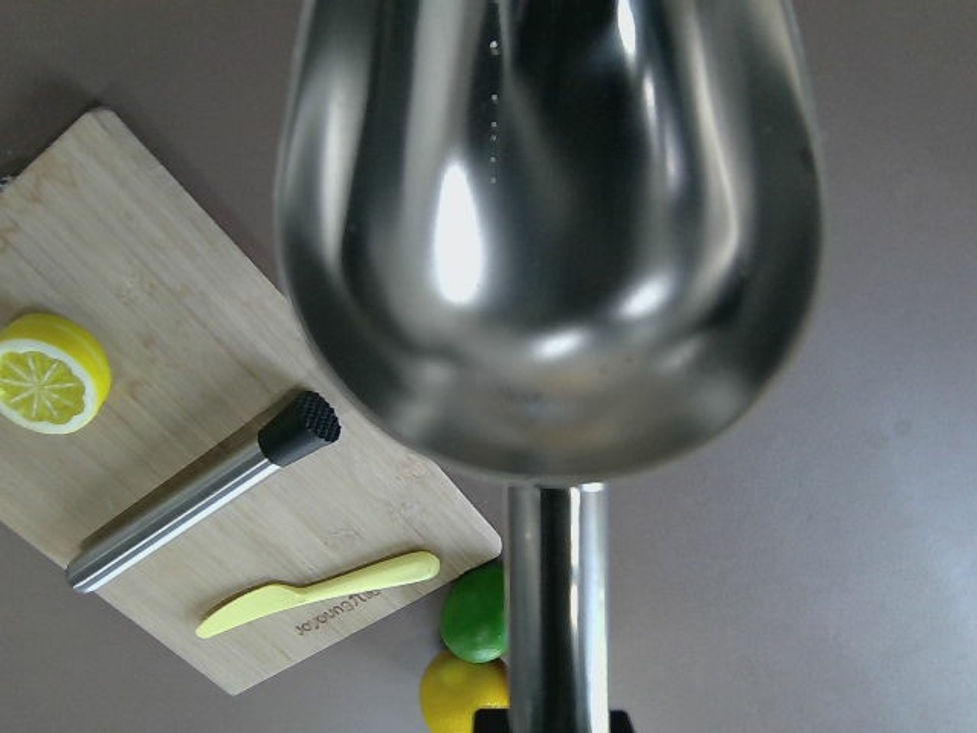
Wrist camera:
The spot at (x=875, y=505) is 0.0 cm above the table.
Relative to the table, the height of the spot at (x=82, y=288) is 1.7 cm.
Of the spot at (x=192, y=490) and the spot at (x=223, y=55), the spot at (x=192, y=490) is higher.
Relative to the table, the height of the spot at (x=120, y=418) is 1.8 cm.
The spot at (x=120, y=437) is 1.7 cm above the table.
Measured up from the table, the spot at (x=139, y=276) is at 1.6 cm.
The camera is 35.4 cm above the table.
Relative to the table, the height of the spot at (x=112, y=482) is 1.8 cm.
